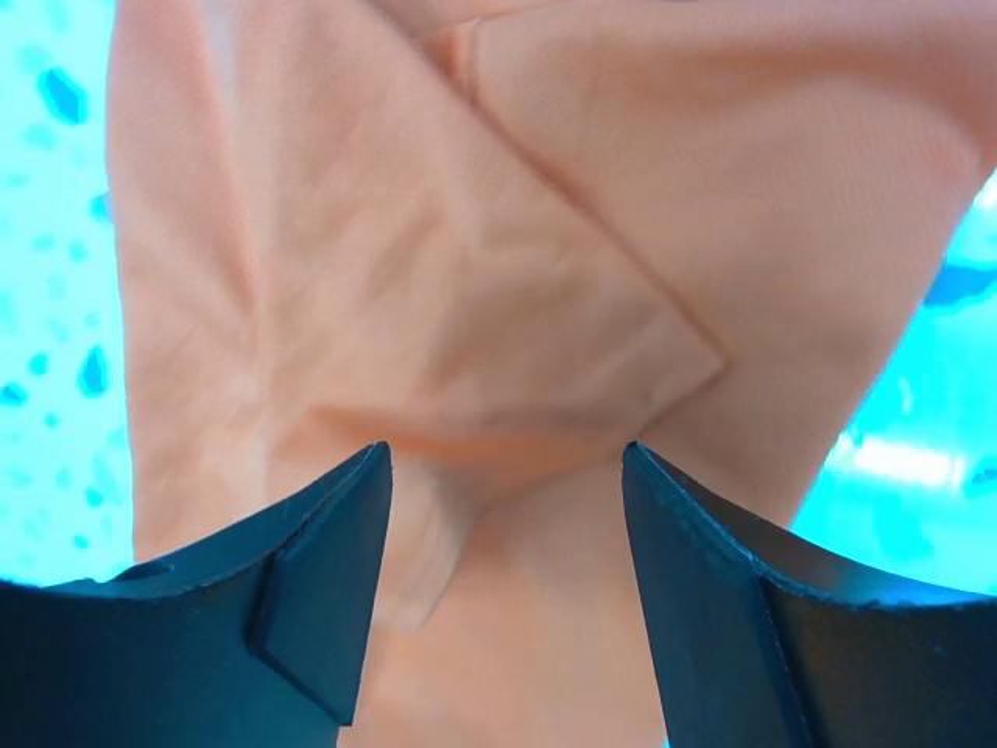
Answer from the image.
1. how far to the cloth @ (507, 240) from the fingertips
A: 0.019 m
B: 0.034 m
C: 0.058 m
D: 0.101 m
C
